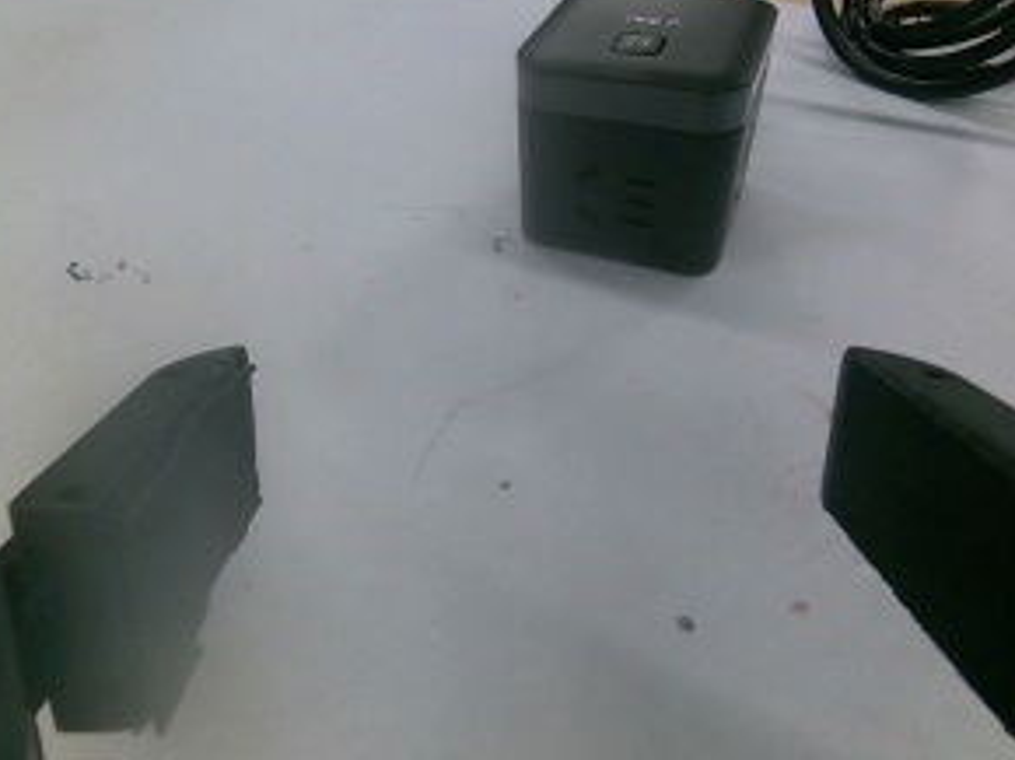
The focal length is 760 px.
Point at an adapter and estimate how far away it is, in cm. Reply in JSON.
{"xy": [645, 57], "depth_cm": 18.5}
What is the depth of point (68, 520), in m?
0.07
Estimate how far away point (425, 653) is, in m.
0.14
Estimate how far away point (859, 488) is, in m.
0.09
